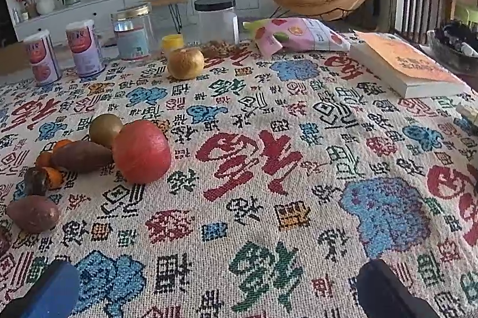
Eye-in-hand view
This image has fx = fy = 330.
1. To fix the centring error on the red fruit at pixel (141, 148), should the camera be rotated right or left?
left
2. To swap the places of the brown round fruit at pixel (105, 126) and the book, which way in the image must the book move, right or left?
left
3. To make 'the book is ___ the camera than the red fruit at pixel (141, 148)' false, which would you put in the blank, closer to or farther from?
closer to
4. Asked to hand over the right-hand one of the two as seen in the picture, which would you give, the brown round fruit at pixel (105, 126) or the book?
the book
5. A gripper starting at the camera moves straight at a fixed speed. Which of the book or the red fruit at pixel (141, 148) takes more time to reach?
the book
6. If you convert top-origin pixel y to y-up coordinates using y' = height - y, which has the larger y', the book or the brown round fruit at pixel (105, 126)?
the book
